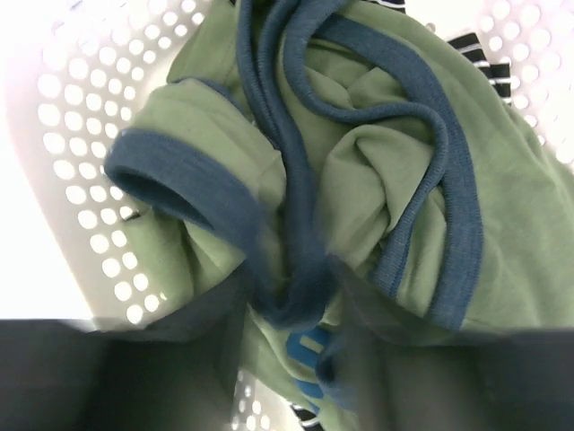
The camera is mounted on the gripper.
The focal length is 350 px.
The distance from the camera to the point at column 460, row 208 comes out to 15.8 cm.
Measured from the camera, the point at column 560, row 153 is 17.4 cm away.
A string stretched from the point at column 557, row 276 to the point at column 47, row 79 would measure 23.3 cm.
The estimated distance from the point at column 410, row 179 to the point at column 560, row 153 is 8.8 cm.
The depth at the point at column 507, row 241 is 15.9 cm.
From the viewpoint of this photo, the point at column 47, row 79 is 14.2 cm away.
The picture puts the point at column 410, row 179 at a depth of 15.1 cm.
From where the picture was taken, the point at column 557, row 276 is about 15.3 cm away.
